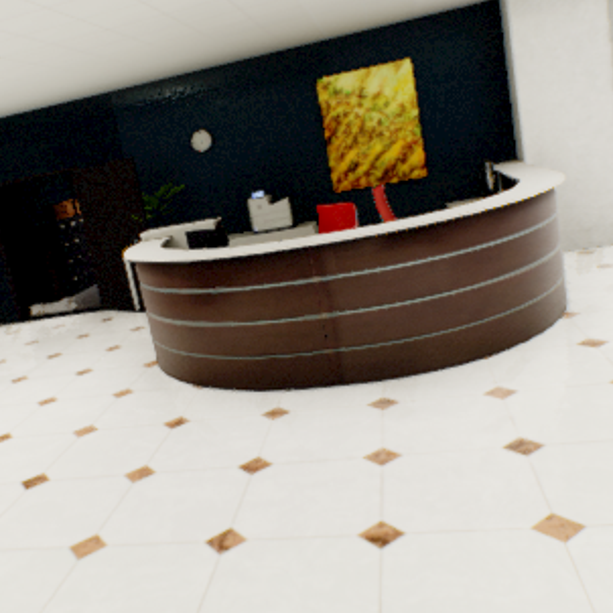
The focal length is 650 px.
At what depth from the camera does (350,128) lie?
8277 millimetres

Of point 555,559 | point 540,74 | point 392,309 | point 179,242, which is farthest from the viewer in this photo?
point 540,74

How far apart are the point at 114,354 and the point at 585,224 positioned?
560 centimetres

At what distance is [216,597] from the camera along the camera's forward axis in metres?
2.80

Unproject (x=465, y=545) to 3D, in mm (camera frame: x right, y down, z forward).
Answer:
(663, 1021, 2941)

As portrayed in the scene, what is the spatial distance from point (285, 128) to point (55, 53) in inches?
138

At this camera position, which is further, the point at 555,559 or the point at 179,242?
the point at 179,242

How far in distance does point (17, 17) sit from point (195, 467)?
321 cm

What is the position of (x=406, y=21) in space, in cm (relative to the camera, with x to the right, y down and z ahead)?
(117, -346, 792)

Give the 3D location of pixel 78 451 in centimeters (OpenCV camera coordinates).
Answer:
(-165, 103, 451)

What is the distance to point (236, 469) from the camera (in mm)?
3903

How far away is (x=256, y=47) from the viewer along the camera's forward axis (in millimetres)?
7483

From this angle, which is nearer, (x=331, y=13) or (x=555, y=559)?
(x=555, y=559)

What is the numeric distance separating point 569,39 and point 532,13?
495 millimetres

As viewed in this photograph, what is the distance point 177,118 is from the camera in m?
8.51

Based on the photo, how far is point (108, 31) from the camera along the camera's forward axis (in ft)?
16.7

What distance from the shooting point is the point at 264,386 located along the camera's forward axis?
508cm

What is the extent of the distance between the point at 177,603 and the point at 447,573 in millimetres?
1139

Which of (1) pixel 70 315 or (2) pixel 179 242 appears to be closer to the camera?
(2) pixel 179 242

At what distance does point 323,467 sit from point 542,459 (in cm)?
115

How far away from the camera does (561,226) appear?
798cm

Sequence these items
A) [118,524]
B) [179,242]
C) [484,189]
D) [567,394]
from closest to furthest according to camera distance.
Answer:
[118,524] < [567,394] < [179,242] < [484,189]

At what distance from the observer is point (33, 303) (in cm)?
1105
